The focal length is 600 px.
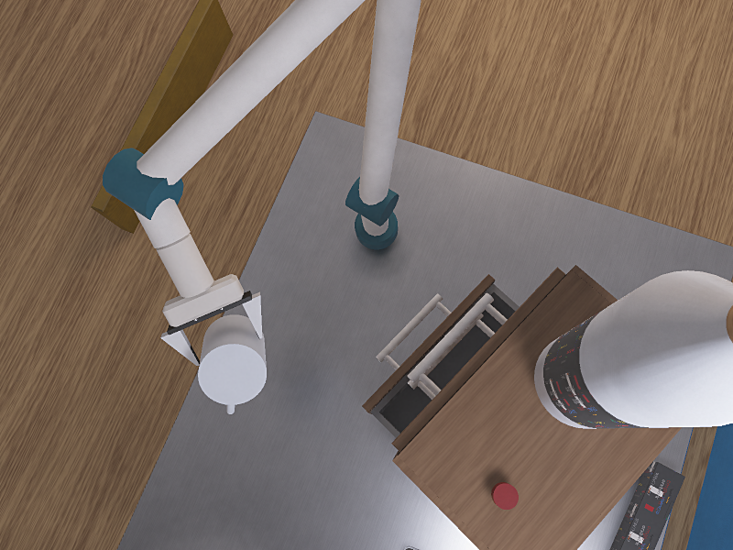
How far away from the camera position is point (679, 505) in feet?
5.188

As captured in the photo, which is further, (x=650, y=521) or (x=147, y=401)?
(x=147, y=401)

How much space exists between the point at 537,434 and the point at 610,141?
153.6 cm

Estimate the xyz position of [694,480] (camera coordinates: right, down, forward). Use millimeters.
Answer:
(871, 547, 1594)

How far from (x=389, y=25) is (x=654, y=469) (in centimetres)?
77.1

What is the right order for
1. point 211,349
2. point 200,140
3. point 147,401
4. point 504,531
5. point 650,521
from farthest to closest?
point 147,401
point 650,521
point 211,349
point 200,140
point 504,531

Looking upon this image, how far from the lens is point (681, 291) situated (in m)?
0.320

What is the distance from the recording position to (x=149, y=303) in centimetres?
182.3

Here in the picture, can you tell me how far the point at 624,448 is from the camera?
544mm

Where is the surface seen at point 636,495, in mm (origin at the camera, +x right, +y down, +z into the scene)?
(429, 350, 952)

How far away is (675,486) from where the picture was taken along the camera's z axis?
36.44 inches

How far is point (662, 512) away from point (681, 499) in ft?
2.627

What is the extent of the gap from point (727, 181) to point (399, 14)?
1.577m

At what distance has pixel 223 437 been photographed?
3.382 feet

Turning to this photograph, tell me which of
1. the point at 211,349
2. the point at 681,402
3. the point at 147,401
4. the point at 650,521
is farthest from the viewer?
the point at 147,401

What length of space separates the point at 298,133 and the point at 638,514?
145.4 cm

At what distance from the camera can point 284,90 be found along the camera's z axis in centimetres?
197.7

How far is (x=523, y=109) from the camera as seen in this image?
1900 mm

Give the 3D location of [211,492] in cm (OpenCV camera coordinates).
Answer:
(-26.2, 36.7, 100.9)

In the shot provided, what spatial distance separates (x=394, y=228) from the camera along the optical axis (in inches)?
42.04

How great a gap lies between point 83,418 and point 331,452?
3.505ft

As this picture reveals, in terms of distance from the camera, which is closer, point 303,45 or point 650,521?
point 303,45

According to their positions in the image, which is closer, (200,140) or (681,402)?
(681,402)
